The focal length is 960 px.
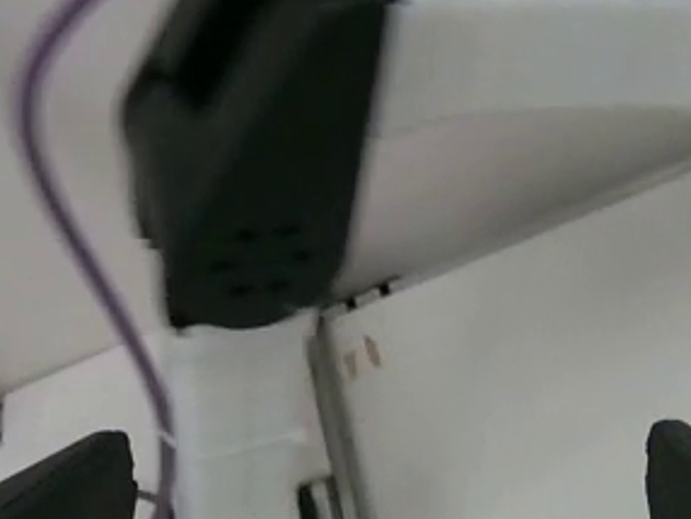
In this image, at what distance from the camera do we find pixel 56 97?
2.094ft

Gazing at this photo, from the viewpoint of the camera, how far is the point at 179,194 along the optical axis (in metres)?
0.310

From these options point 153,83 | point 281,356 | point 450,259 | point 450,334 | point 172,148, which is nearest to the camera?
point 172,148

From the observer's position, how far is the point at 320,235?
1.049ft

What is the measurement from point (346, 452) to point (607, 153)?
310 millimetres

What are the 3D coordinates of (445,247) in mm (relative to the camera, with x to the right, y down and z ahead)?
(84, -9, 793)

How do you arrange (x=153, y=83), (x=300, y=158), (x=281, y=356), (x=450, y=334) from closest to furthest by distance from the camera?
(x=300, y=158) < (x=153, y=83) < (x=281, y=356) < (x=450, y=334)

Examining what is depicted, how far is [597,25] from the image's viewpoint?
1.053 feet

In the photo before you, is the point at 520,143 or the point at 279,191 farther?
the point at 520,143

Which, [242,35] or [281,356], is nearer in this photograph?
[242,35]

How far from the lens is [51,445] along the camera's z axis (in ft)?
2.575

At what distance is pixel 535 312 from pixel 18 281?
394mm

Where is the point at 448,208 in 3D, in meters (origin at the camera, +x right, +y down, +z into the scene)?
(0.083, -0.040, 0.761)

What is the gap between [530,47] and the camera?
1.030ft

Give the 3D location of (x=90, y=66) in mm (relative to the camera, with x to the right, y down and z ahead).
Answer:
(-160, -121, 626)

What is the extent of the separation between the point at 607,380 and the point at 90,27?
0.398 m

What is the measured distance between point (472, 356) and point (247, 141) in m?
0.423

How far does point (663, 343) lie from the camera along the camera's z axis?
0.625m

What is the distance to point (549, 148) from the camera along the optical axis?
2.402 feet

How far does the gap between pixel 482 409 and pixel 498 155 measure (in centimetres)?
20.0

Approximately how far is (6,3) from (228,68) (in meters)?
0.311

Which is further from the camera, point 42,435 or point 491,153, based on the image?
point 42,435

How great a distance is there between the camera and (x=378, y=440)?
0.668m
